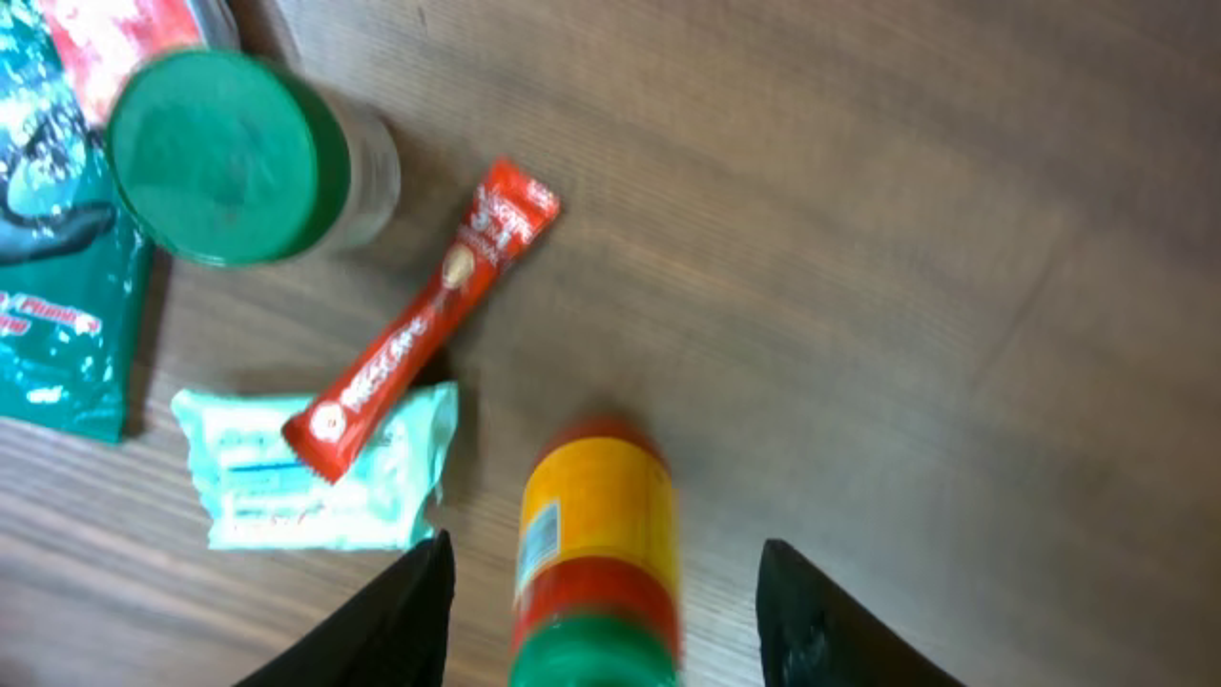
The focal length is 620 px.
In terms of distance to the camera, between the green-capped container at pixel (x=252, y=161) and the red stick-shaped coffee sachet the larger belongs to the red stick-shaped coffee sachet.
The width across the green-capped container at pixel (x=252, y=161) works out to 64 millimetres.
